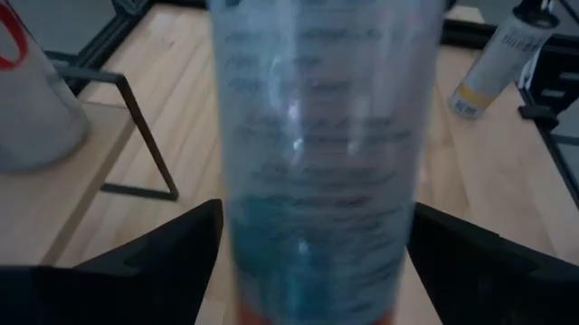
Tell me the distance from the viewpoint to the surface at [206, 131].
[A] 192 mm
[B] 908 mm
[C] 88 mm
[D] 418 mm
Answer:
[D] 418 mm
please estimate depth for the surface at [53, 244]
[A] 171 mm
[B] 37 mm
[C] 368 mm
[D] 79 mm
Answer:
[A] 171 mm
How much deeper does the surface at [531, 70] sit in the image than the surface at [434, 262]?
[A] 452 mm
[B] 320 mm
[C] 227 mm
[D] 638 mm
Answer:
[A] 452 mm
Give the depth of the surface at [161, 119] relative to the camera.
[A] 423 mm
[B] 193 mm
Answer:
[A] 423 mm
